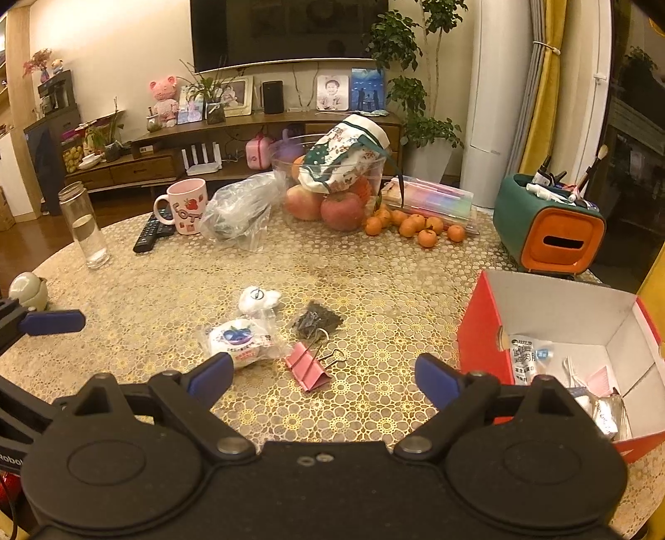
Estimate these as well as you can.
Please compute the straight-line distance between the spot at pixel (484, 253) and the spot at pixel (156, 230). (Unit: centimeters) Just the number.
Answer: 65.4
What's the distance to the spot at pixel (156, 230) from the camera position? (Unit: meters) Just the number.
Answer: 0.575
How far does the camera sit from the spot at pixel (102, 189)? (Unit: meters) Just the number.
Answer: 1.728
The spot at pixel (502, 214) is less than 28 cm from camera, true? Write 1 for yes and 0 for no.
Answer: 0
